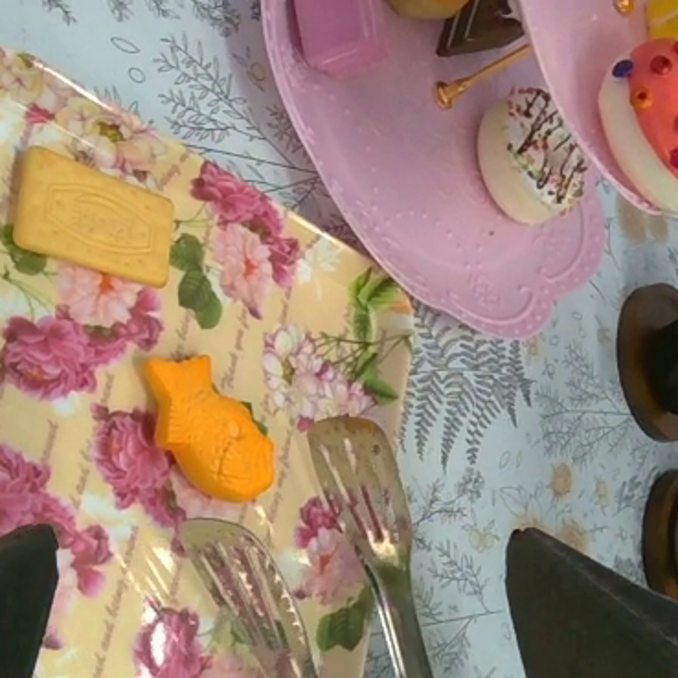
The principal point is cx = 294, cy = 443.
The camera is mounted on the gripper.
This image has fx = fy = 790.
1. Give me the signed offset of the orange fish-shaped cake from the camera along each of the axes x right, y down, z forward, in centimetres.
(-2.7, 0.0, 28.1)
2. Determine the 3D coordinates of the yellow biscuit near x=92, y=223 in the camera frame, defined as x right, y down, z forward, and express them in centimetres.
(-6.9, -7.5, 26.9)
